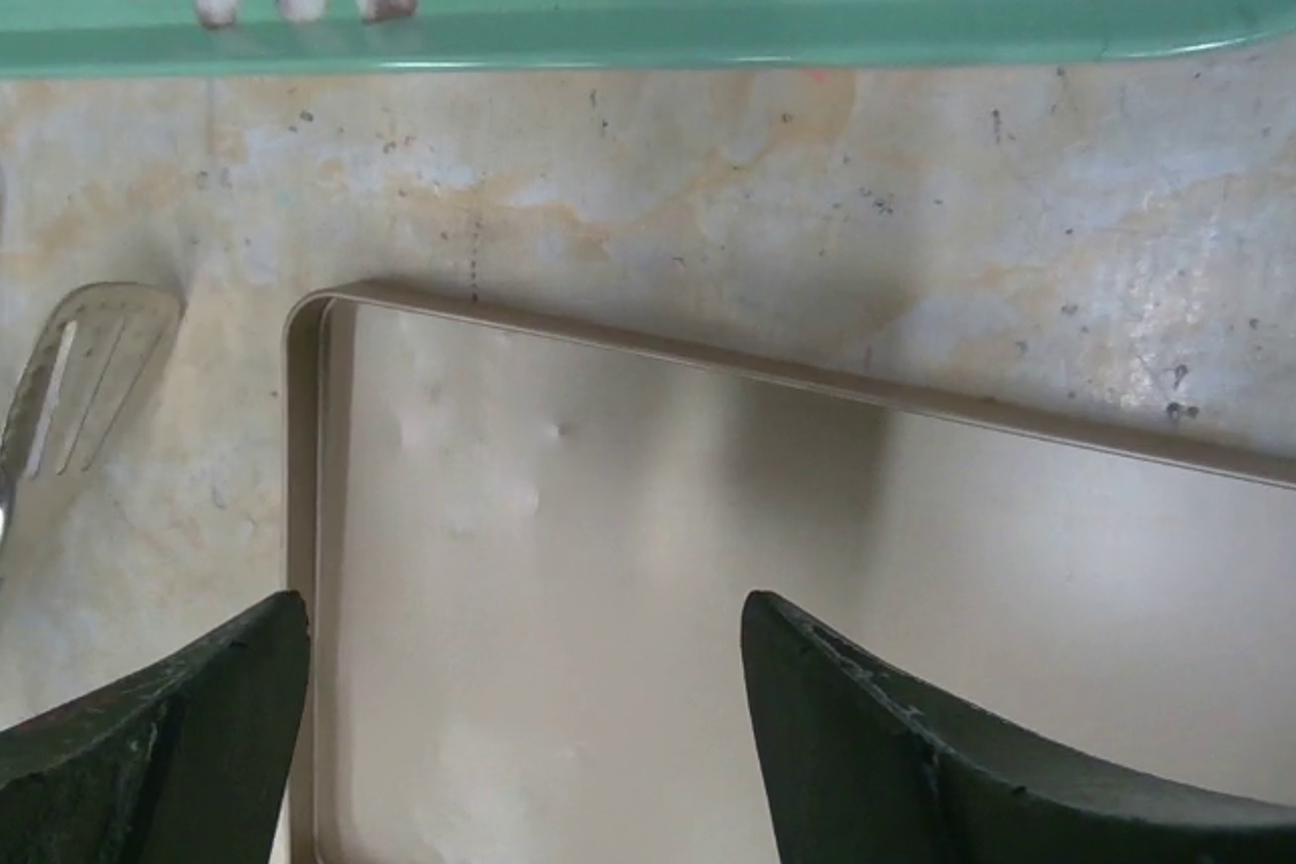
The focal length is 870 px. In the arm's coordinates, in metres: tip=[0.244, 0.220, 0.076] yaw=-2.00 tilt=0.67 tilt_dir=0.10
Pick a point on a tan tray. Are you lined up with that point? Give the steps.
Tan tray: at (563, 478)
Spot straight below the gripper: (625, 507)
Gap right in the picture ≈ -0.015 m
Gap up in the picture ≈ 0.005 m
Picture right, in the arm's axes = (cos(yaw), sin(yaw)) = (cos(-2.00), sin(-2.00)) = (-0.416, -0.909)
Picture up, in the arm's axes = (-sin(yaw), cos(yaw)) = (0.909, -0.416)
Move = gap right × picture right + gap up × picture up = -0.015 × (-0.416, -0.909) + 0.005 × (0.909, -0.416) = (0.011, 0.012) m
Goal = tip + move = (0.244, 0.220) + (0.011, 0.012) = (0.255, 0.232) m
Length of the move = √(0.011² + 0.012²) = 0.016 m
Lined up (within 0.02 m)? 0.016 < 0.02, so yes
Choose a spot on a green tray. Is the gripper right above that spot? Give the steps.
Green tray: at (658, 41)
Spot straight below the gripper: (625, 507)
Gap right in the picture ≈ 0.006 m
Gap up in the picture ≈ 0.096 m
Picture right, in the arm's axes = (cos(yaw), sin(yaw)) = (cos(-2.00), sin(-2.00)) = (-0.416, -0.909)
Picture up, in the arm's axes = (-sin(yaw), cos(yaw)) = (0.909, -0.416)
Move = gap right × picture right + gap up × picture up = 0.006 × (-0.416, -0.909) + 0.096 × (0.909, -0.416) = (0.085, -0.045) m
Goal = tip + move = (0.244, 0.220) + (0.085, -0.045) = (0.329, 0.175) m
Length of the move = √(0.085² + (-0.045)²) = 0.096 m
Lined up (within 0.02 m)? 0.096 ≥ 0.02, so no
